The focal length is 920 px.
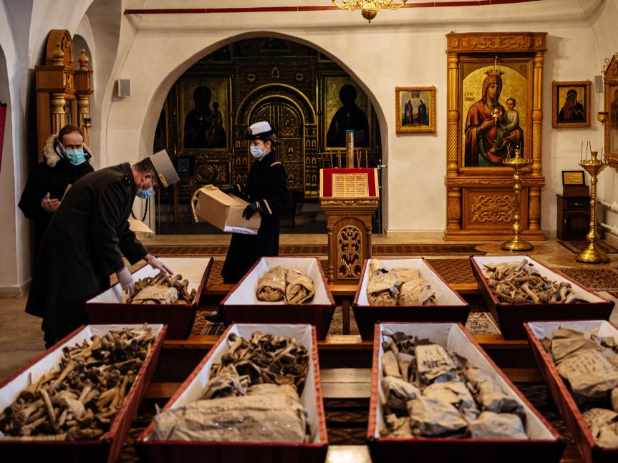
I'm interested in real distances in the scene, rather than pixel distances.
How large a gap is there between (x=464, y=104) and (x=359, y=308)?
30.1ft

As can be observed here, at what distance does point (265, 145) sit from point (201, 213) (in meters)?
0.73

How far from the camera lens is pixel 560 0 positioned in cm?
1325

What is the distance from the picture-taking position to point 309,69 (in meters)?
17.9

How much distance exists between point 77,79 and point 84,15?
2479 millimetres

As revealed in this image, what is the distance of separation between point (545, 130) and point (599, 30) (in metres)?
1.62

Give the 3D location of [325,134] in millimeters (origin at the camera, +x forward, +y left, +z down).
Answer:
(17939, -323, -1882)

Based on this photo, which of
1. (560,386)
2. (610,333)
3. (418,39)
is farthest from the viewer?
(418,39)

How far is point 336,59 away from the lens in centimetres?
1365

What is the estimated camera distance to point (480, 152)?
1347 cm

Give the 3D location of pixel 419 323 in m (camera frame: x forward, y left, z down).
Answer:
(4.44, -0.53, 0.45)

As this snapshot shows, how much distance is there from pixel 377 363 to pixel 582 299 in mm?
1618

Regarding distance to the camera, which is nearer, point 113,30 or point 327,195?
point 327,195

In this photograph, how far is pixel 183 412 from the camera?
3.16 meters

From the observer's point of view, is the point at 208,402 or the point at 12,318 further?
the point at 12,318

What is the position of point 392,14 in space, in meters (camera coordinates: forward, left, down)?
(13.40, -1.22, -3.17)

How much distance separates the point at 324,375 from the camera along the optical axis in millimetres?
4572

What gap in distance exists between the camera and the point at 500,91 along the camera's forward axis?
526 inches

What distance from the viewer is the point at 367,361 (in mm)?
4736

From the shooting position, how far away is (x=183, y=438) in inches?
120

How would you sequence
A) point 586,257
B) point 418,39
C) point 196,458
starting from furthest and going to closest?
point 418,39 > point 586,257 > point 196,458

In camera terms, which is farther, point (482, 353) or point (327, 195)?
point (327, 195)

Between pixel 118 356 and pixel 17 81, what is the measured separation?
19.4 feet
